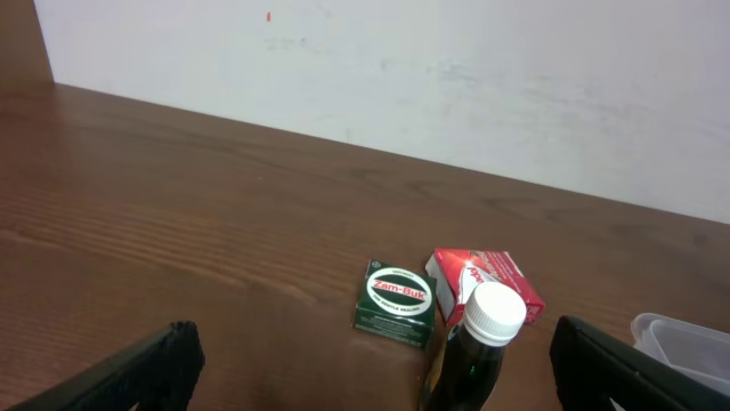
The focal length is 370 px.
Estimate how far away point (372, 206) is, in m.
0.464
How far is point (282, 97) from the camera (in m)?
0.577
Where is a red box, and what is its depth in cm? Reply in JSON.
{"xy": [460, 267], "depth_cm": 33.5}
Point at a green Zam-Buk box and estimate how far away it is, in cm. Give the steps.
Position in the image: (396, 304)
Opposite edges: (362, 293), (433, 314)
Size in pixels = sqrt((433 - 362)^2 + (314 - 293)^2) = 74 px
True size ≈ 5.9 cm
Depth = focal length * true size / size in pixels = 370 * 5.9 / 74 = 29.5 cm
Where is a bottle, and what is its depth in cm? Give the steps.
Position in the image: (460, 380)
Opposite edges: (447, 339), (500, 366)
Size in pixels = sqrt((500 - 447)^2 + (366 - 339)^2) = 59 px
True size ≈ 3.1 cm
Depth = focal length * true size / size in pixels = 370 * 3.1 / 59 = 19.4 cm
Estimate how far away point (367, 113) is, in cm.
57.7
